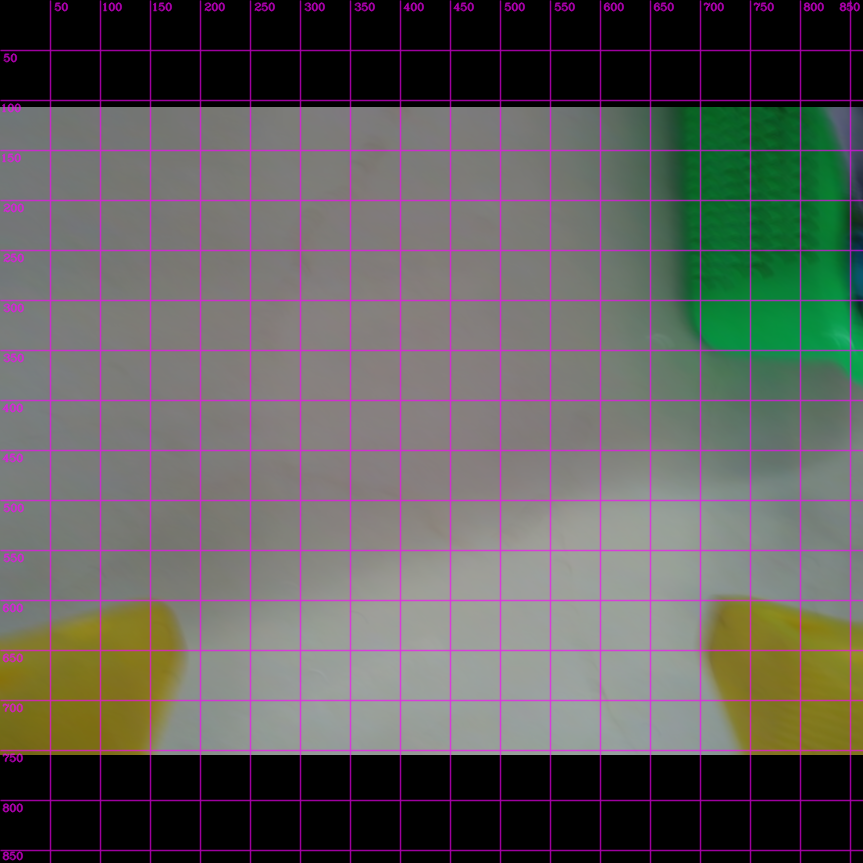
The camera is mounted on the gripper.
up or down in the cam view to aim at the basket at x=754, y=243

Up.

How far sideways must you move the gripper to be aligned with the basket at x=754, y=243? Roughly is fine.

Right 17 cm.

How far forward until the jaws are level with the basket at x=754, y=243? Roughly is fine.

23 cm.

